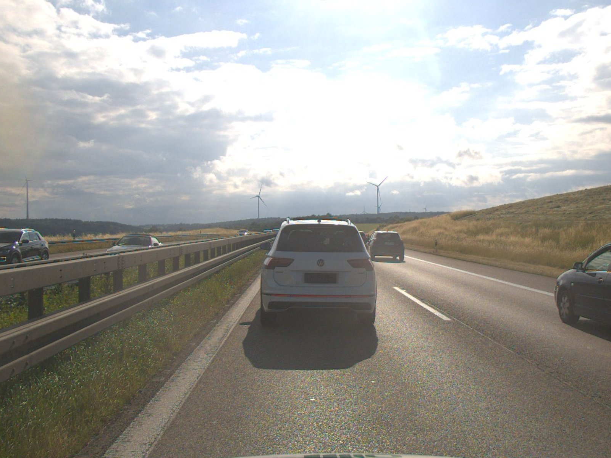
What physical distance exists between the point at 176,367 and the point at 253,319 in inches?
146

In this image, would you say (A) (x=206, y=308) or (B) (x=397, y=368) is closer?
(B) (x=397, y=368)

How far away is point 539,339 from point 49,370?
642 cm

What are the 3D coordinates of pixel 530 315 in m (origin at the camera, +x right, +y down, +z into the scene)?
(4.15, 1.52, 11.30)

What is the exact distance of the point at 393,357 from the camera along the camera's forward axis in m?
7.49

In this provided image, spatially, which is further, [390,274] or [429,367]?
[390,274]

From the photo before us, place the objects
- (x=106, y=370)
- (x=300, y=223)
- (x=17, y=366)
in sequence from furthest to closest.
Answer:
(x=300, y=223)
(x=106, y=370)
(x=17, y=366)

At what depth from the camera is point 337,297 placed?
8777 millimetres

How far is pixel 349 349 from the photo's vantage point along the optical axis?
795 centimetres

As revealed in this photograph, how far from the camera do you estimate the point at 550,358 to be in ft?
24.4

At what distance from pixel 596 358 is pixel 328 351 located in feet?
10.8

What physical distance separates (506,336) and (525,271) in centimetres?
1773

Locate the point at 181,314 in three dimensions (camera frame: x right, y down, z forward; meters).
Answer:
(-1.81, 1.19, 9.06)

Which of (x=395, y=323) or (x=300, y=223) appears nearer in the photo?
(x=300, y=223)

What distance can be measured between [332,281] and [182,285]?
3.17 m

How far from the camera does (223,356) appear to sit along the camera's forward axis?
24.4ft

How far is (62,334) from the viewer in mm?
5478

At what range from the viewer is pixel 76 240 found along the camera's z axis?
1759 inches

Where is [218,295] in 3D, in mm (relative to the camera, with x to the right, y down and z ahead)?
(-1774, 1305, 12659)

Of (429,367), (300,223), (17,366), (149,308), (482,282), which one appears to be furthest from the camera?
(482,282)

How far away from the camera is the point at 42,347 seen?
200 inches

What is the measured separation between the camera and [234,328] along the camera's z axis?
948 centimetres

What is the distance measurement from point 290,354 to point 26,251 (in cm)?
1945
